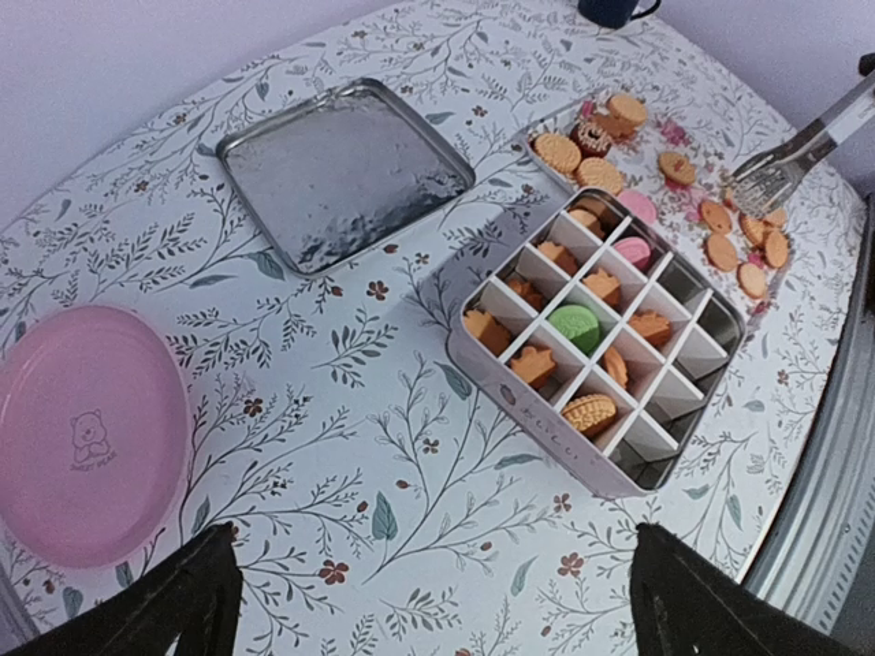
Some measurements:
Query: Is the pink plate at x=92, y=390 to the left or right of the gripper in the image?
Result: left
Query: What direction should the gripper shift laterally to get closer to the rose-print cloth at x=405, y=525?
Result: left
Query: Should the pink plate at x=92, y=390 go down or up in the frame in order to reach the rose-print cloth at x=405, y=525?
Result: down
